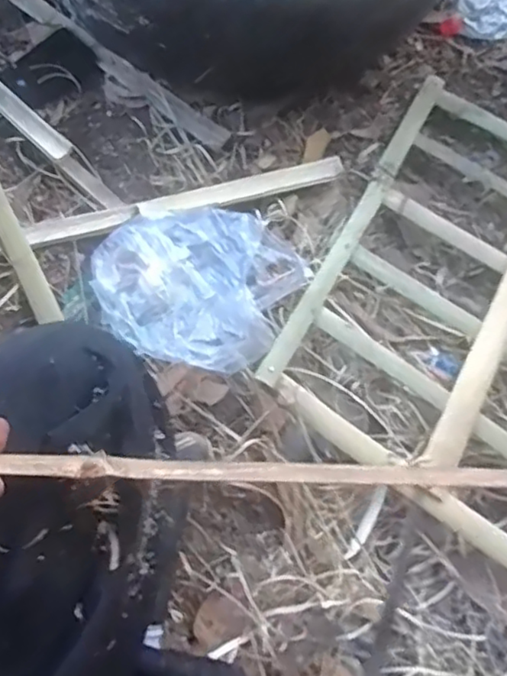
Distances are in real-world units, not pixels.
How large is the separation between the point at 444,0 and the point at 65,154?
24.70 inches

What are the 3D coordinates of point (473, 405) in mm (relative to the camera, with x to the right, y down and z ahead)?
(213, 56, 698)

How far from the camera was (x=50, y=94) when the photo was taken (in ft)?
2.419

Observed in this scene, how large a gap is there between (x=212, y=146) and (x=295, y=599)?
0.504m

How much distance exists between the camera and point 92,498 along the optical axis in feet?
1.460

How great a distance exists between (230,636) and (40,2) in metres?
0.801

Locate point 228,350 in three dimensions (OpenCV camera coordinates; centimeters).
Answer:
(-3.0, 0.6, 63.0)

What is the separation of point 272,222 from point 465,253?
237 millimetres

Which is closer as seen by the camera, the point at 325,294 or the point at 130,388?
the point at 130,388

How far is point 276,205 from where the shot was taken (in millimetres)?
748

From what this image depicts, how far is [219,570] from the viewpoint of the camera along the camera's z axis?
645 millimetres

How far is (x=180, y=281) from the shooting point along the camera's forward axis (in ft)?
2.232

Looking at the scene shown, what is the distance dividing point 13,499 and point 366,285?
0.467m

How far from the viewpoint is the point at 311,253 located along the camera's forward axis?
2.432 feet

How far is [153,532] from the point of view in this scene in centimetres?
51.5

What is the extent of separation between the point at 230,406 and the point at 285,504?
108 mm

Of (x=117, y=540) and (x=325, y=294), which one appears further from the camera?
(x=325, y=294)

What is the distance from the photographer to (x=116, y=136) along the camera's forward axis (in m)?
0.746

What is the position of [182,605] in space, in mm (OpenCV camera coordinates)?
(-77, 244, 639)

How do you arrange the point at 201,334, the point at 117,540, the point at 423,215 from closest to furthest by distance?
the point at 117,540 < the point at 201,334 < the point at 423,215

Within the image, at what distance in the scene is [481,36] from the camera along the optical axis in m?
0.898

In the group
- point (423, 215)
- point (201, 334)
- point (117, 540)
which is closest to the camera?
point (117, 540)
